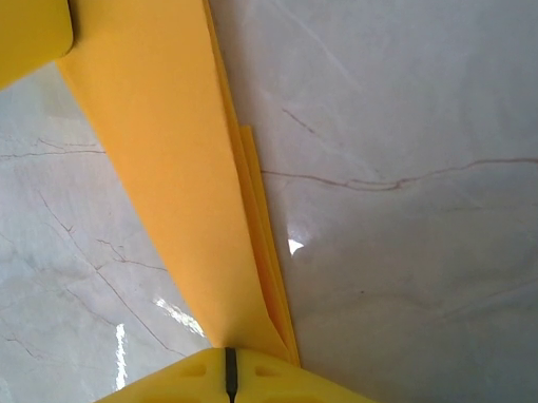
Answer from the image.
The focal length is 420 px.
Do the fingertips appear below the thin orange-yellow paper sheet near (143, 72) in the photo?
Yes.

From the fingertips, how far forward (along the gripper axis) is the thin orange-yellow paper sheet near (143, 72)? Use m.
For the fingertips to be even with the thin orange-yellow paper sheet near (143, 72), the arm must advance 0.019 m.

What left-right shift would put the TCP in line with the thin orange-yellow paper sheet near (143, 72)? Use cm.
To line the gripper up with the thin orange-yellow paper sheet near (143, 72), it needs to move 1.8 cm left.

